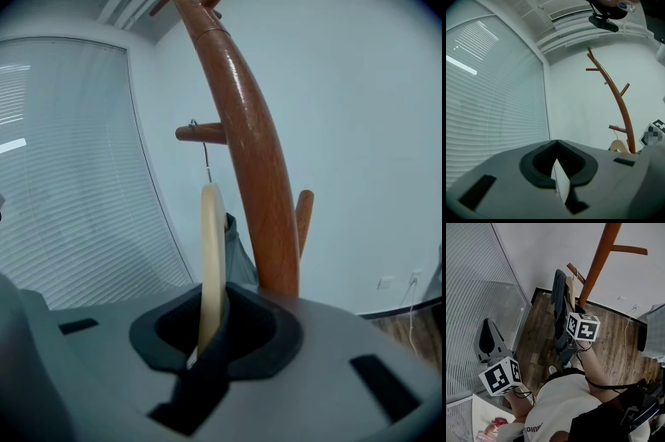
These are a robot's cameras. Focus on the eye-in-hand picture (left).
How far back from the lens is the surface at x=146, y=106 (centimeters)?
Close to 50.8 cm.

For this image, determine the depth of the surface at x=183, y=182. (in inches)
About 26.4 in.

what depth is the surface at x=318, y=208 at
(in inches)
The camera is 18.9 in from the surface at x=318, y=208.

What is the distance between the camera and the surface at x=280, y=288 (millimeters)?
Roughly 82 mm.

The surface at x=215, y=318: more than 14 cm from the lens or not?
no

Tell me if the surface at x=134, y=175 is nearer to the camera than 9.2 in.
no

